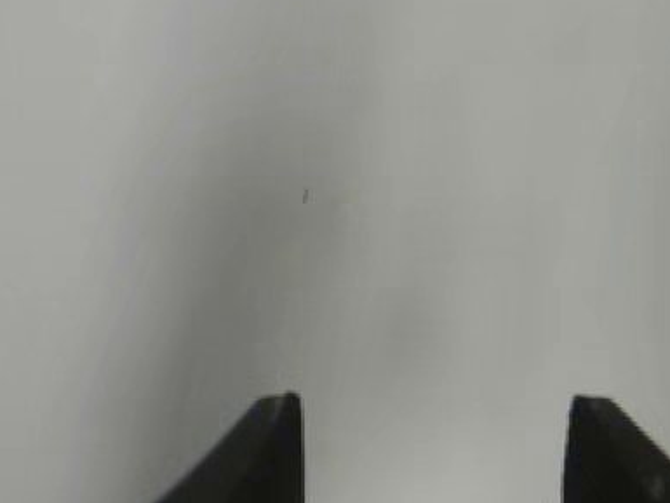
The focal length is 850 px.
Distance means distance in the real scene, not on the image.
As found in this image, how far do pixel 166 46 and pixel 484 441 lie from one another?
6.97 inches

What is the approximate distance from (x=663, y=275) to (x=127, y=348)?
0.19 metres

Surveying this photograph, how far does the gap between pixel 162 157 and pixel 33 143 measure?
0.144ft

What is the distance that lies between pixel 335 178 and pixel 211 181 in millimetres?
43

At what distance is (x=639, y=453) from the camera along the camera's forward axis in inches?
3.82

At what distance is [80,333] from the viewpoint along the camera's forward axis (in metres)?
0.30

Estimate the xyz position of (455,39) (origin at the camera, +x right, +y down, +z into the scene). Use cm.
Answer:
(4.3, -7.6, 30.3)

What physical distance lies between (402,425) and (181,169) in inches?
4.61

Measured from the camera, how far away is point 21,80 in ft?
1.01

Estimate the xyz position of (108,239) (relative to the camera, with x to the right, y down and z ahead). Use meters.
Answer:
(-0.077, -0.004, 0.304)

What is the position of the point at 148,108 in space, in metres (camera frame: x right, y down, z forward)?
(-0.065, -0.050, 0.306)

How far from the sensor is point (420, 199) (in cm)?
30.0

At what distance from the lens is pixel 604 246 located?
0.29 m

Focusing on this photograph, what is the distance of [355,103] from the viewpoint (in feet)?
0.99

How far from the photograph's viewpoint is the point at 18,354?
0.992 feet

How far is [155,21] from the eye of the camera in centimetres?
30.8

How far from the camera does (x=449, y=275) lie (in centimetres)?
29.7

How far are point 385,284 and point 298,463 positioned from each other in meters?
0.18
